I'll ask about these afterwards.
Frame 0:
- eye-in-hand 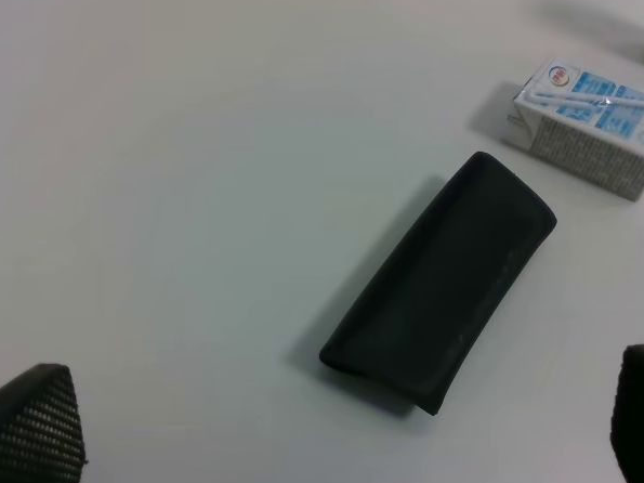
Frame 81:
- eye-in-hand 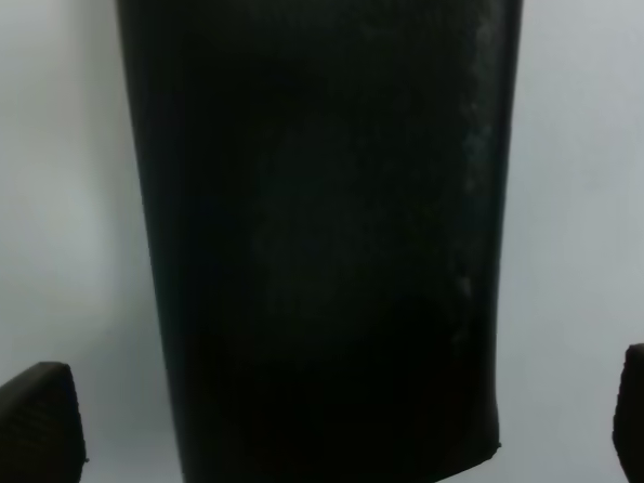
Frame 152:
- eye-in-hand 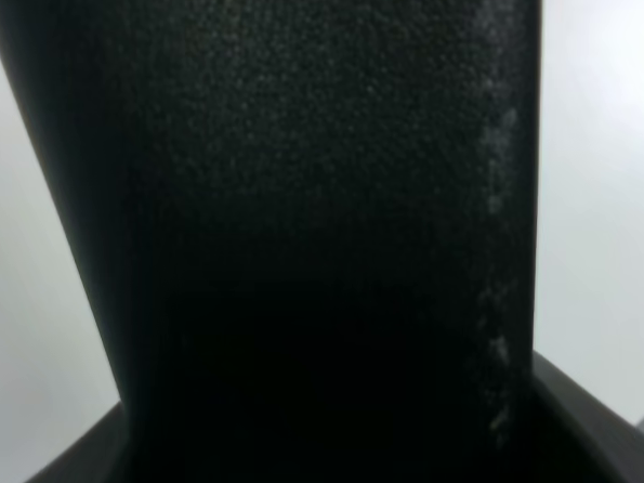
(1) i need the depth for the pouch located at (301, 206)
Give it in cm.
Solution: 8.0 cm
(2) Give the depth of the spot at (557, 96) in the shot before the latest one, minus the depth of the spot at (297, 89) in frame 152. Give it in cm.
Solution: 6.4 cm
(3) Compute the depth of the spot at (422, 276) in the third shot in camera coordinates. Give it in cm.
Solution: 8.4 cm
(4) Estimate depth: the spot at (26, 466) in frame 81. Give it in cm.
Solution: 10.2 cm
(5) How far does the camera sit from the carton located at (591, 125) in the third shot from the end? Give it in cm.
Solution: 45.3 cm
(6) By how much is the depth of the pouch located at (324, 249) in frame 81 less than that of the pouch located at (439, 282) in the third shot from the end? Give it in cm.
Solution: 26.5 cm
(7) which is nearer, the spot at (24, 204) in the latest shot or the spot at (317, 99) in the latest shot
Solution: the spot at (317, 99) in the latest shot
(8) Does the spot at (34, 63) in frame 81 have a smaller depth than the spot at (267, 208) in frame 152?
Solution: no
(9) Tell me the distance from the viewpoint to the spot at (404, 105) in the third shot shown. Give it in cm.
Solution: 7.7 cm
